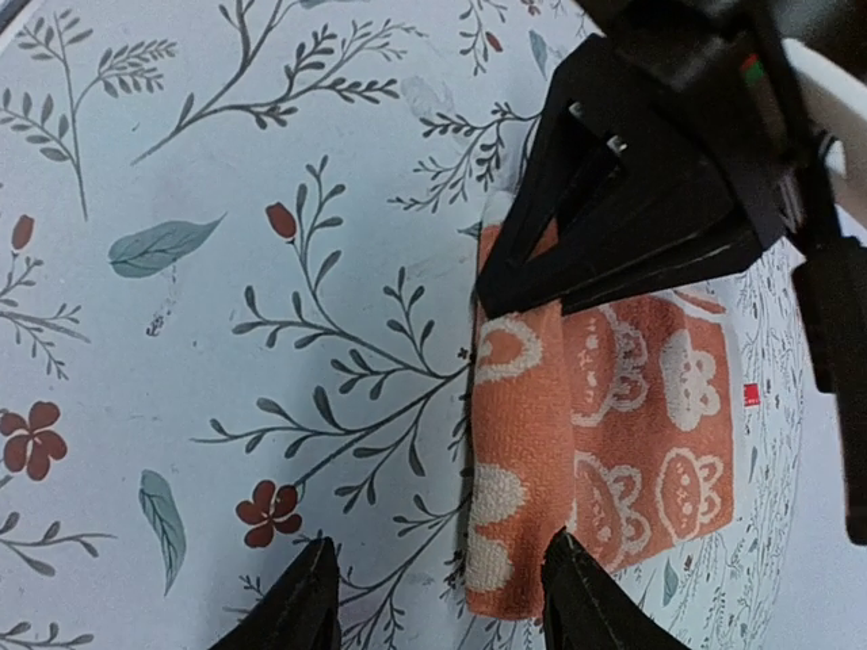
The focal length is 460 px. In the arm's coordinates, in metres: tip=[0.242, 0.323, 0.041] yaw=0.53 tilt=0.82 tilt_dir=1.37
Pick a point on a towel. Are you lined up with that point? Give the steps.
Towel: at (610, 406)
Where the gripper would land, going straight down: (368, 521)
Error right in the image ≈ 0.100 m
Error up in the image ≈ 0.027 m
Image right, in the arm's axes = (cos(yaw), sin(yaw)) = (cos(0.53), sin(0.53)) = (0.863, 0.506)
Image up, in the arm's axes = (-sin(yaw), cos(yaw)) = (-0.506, 0.863)
Move = error right * image right + error up * image up = 0.100 * (0.863, 0.506) + 0.027 * (-0.506, 0.863) = (0.073, 0.074) m
New position = tip + move = (0.242, 0.323) + (0.073, 0.074) = (0.315, 0.397) m
Distance to move = sqrt(0.073^2 + 0.074^2) = 0.104 m
Lined up (within 0.02 m)? 0.104 >= 0.02, so no
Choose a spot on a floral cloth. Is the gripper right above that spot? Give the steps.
Floral cloth: at (248, 183)
Where the gripper would land, going straight down: (368, 521)
Error right in the image ≈ -0.036 m
Error up in the image ≈ 0.093 m
Image right, in the arm's axes = (cos(yaw), sin(yaw)) = (cos(0.53), sin(0.53)) = (0.863, 0.506)
Image up, in the arm's axes = (-sin(yaw), cos(yaw)) = (-0.506, 0.863)
Move = error right * image right + error up * image up = -0.036 * (0.863, 0.506) + 0.093 * (-0.506, 0.863) = (-0.078, 0.062) m
New position = tip + move = (0.242, 0.323) + (-0.078, 0.062) = (0.164, 0.385) m
Distance to move = sqrt((-0.078)^2 + 0.062^2) = 0.100 m
Lined up (within 0.02 m)? 0.100 >= 0.02, so no
